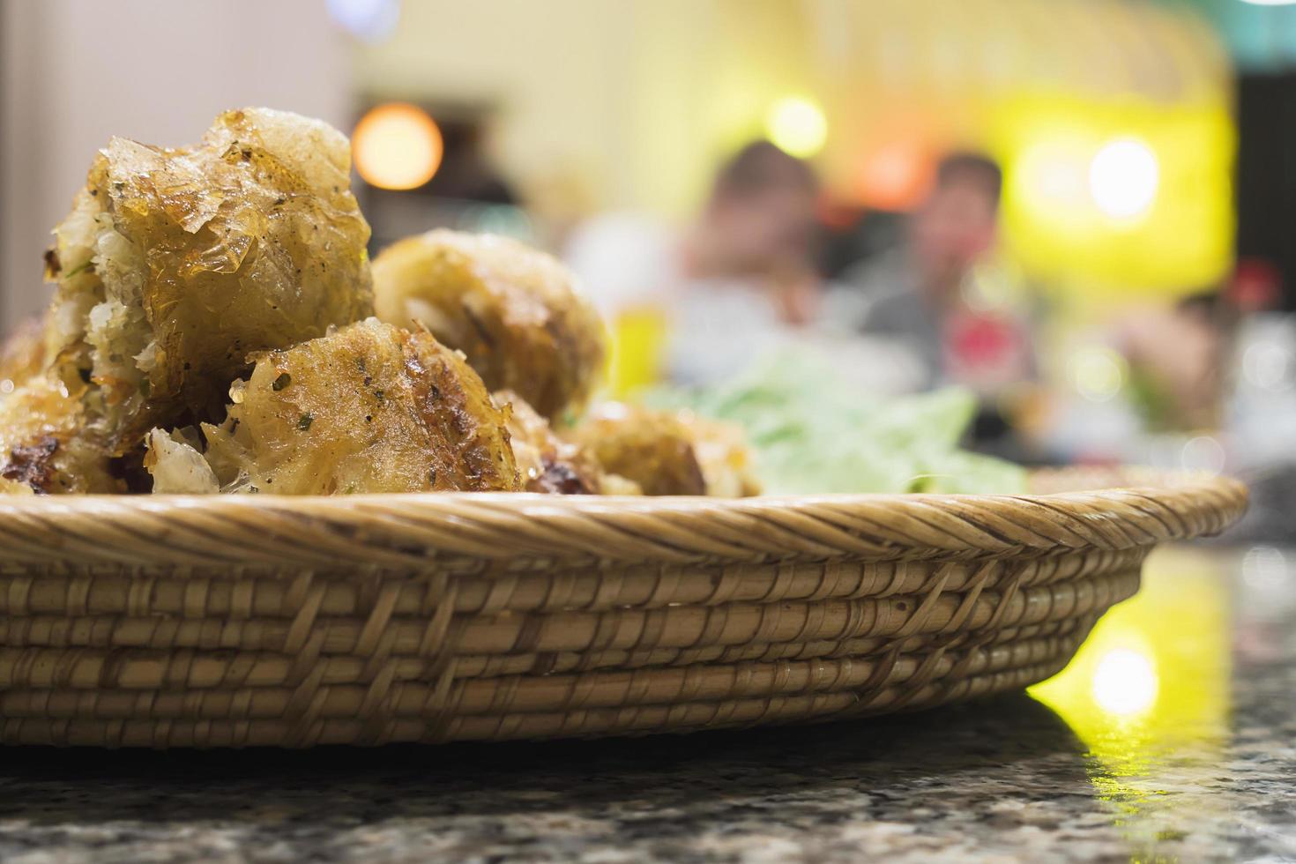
Q: Depth estimate for the blurred green lettuce at (846, 433), please.
A: Around 63.0 centimeters.
